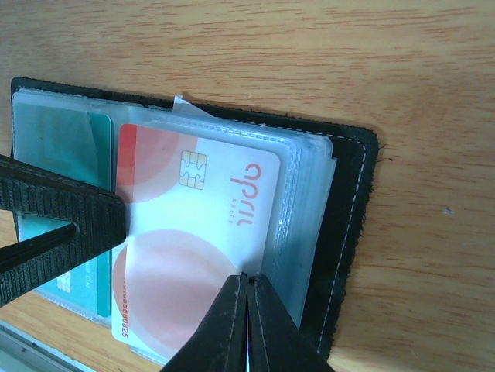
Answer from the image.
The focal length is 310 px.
Query: To push the red-and-white credit card seen at (202, 225) toward the teal credit card seen at (58, 148), should I put my hand on the left or right side of the red-and-white credit card seen at (202, 225), as seen from the camera?
Result: Right
Query: If your eyes travel down the frame, which of the red-and-white credit card seen at (202, 225) or the teal credit card seen at (58, 148) is the final one they meet?
Result: The red-and-white credit card
Query: In the camera image, is it false that the red-and-white credit card seen at (202, 225) isn't on the teal credit card seen at (58, 148)'s left?
Result: No
